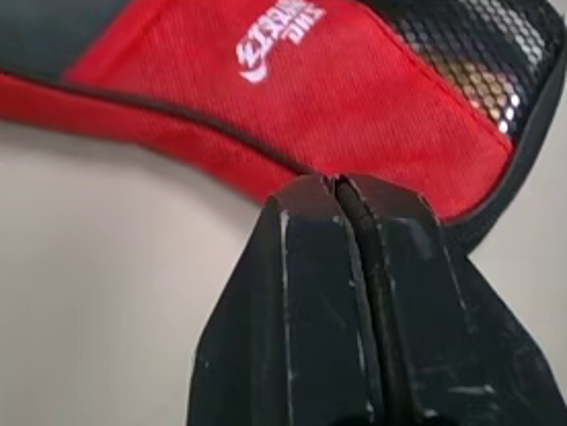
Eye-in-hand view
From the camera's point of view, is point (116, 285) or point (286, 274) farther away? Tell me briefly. Point (116, 285) is the more distant one.
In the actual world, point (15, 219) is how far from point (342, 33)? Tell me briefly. 10.5 centimetres or so.
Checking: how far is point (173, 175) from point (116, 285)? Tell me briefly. That's roughly 3.7 centimetres.
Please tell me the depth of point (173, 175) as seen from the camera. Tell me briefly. 23.0 centimetres.
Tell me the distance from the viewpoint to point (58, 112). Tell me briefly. 22.0 centimetres from the camera.
